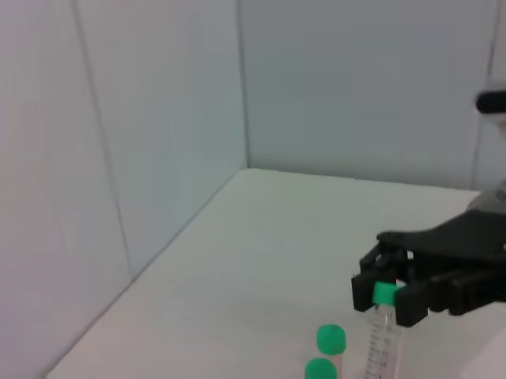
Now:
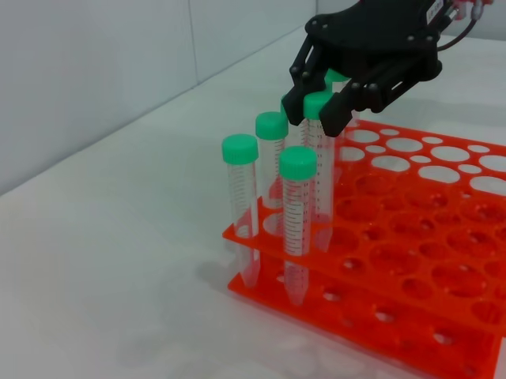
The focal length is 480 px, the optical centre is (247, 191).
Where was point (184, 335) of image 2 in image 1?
out of view
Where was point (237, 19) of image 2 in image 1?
[168, 199]
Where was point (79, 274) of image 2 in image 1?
out of view
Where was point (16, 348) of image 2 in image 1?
out of view
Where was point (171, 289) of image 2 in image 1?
out of view
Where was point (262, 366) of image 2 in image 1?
out of view
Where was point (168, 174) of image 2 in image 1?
out of view
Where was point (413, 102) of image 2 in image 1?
hidden
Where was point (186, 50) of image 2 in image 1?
[114, 257]
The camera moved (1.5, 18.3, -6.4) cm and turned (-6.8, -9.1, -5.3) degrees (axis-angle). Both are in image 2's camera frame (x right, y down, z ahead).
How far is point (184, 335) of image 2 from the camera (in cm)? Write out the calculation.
In image 1: out of view, so can't triangulate
Depth by eye ≈ 29.6 cm
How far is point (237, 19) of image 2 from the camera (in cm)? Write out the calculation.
In image 1: (168, 199)
Lens distortion: small
Without the rotation = (168, 199) rotated by (6.8, 9.1, 5.3) degrees = (247, 138)
Shift in y = 138 - 19 = 119 px
Pixels from centre = 138 - 191 = -53 px
Depth = (focal length × move down - pixels from centre × move ahead) / shift = (480 × 18.3 - (-53) × (-6.4)) / 119 = (8784 - 339.2) / 119 = 8444.8 / 119 = 71.0 cm
